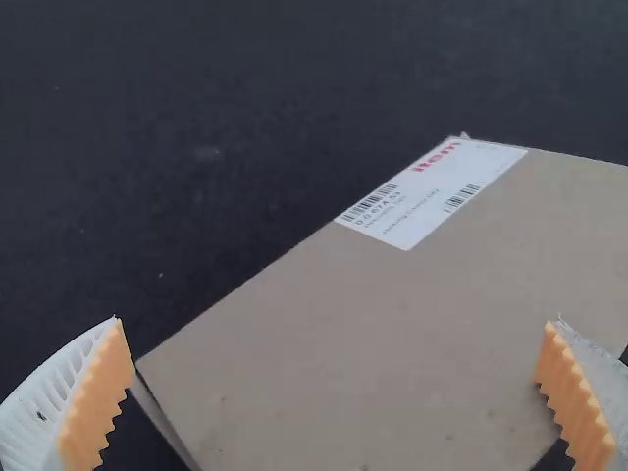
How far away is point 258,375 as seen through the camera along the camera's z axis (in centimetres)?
16.7

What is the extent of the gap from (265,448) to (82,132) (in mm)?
262

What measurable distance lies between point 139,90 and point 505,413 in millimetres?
308

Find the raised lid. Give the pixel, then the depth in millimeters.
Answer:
(392, 343), 164 millimeters

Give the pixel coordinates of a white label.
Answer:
(432, 191)

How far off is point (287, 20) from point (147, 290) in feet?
0.748

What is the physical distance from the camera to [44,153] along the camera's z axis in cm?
30.3

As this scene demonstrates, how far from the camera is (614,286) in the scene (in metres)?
0.157

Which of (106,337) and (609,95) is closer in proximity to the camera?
(106,337)

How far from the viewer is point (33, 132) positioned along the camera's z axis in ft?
1.011

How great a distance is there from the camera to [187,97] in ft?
1.099

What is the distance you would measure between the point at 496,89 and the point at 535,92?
1.46 inches

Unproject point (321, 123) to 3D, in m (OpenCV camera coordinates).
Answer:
(-0.011, -0.078, 0.341)

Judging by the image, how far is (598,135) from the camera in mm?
381

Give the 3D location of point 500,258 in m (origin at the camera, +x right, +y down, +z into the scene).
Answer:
(0.057, 0.005, 0.183)

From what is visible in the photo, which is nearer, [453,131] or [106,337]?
[106,337]

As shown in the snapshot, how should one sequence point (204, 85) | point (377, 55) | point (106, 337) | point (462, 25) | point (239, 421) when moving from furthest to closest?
point (462, 25), point (377, 55), point (204, 85), point (239, 421), point (106, 337)

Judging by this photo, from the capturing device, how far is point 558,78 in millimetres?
399

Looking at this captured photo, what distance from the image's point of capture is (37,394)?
0.095 meters
